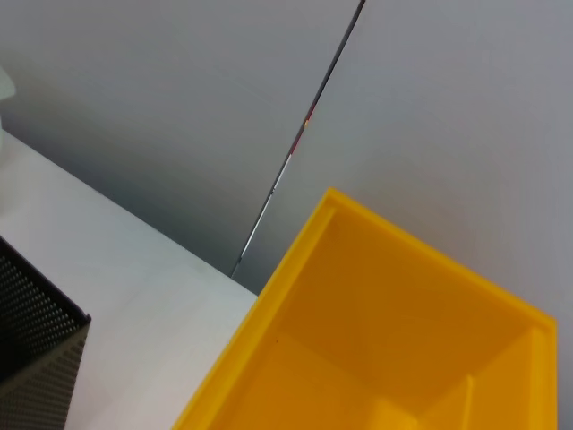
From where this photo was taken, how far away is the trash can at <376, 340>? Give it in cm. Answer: 33.8 cm
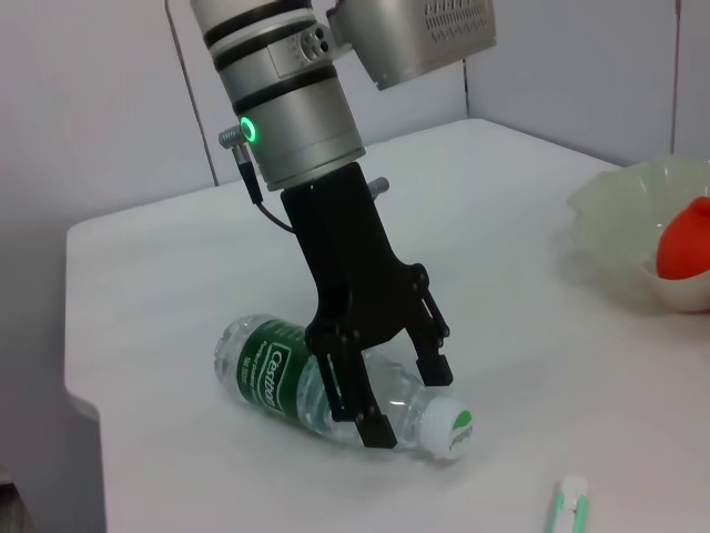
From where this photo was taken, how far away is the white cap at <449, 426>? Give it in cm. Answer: 37.0 cm
